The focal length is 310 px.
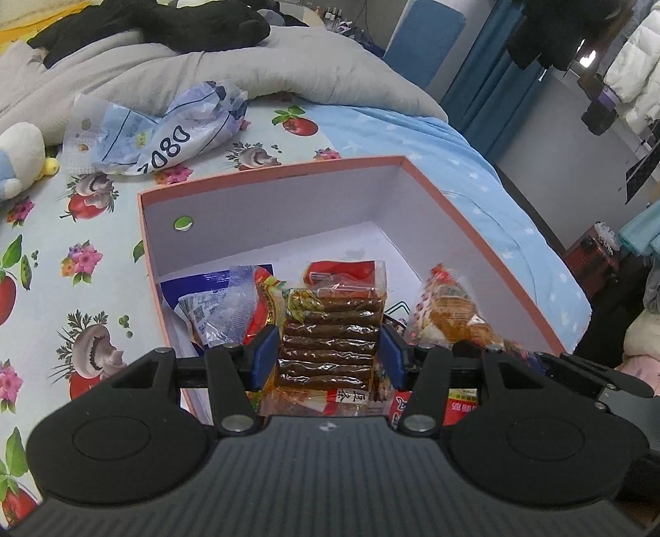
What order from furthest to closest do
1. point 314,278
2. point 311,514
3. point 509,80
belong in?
point 509,80 > point 314,278 > point 311,514

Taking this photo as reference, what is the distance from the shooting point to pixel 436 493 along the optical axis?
38mm

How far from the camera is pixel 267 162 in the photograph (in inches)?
17.98

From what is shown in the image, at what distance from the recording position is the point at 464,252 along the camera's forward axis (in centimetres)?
32.4

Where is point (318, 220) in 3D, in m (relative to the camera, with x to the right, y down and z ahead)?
(-0.013, -0.048, 0.377)

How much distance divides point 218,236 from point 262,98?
1.368 ft

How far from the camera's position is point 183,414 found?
5.8cm

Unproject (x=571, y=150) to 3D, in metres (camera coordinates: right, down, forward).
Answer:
(1.573, -0.705, 1.453)

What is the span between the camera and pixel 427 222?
361 millimetres

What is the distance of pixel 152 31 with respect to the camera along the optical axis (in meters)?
0.476

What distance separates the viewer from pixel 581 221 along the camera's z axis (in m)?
1.529

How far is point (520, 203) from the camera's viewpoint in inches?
74.54

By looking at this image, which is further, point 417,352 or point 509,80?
point 509,80

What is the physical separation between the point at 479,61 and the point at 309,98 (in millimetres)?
1873

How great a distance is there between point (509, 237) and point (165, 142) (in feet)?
2.029

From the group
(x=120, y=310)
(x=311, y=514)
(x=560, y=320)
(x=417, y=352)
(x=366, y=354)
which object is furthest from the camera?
(x=560, y=320)

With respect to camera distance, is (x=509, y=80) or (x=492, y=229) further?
(x=509, y=80)

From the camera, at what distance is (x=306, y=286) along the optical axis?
165mm

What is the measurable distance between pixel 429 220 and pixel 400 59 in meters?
1.513

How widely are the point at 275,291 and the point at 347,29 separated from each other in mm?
1928

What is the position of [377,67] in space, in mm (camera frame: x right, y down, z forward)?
(130, -518, 711)

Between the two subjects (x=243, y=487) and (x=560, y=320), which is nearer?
(x=243, y=487)

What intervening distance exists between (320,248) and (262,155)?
0.636 feet
